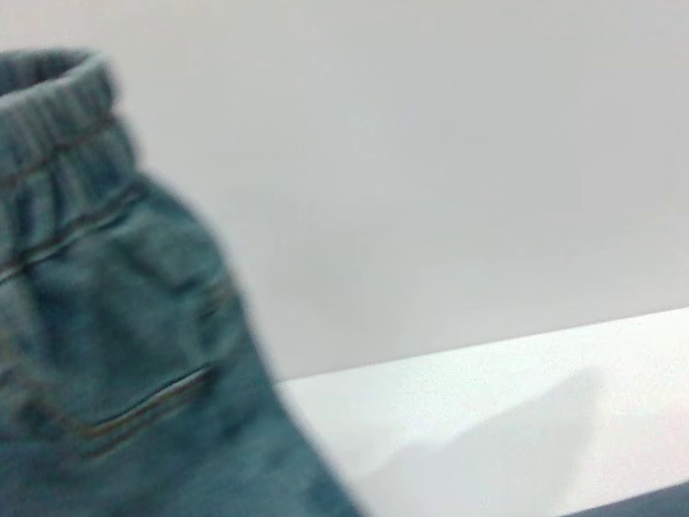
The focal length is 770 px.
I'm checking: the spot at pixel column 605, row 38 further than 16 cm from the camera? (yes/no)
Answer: yes
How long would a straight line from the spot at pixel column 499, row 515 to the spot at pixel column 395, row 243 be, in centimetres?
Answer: 15.3
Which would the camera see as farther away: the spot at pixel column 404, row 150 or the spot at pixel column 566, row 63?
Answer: spot at pixel column 404, row 150
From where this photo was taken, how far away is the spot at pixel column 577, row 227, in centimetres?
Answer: 36.9
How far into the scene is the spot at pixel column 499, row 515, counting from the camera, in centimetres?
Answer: 32.9
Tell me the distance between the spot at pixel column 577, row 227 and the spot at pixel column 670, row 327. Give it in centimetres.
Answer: 6.5
